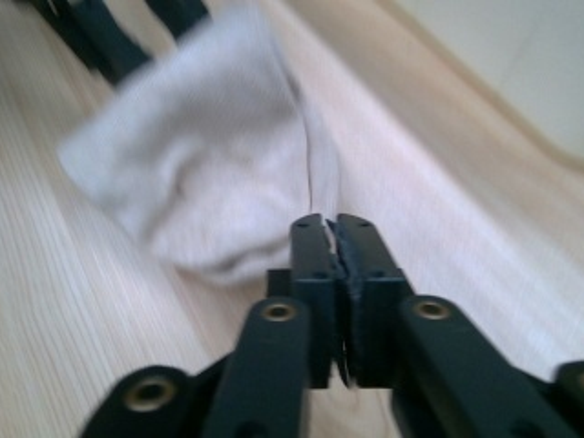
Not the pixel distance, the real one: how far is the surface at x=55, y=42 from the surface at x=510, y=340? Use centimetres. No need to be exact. 25 cm.
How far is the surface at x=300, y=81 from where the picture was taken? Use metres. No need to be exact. 0.19 m.
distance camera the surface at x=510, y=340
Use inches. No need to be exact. 5 in.
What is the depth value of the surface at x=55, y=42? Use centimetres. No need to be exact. 21 cm.
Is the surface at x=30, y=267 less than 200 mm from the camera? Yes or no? Yes.
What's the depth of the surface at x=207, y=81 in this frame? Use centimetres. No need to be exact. 12 cm.
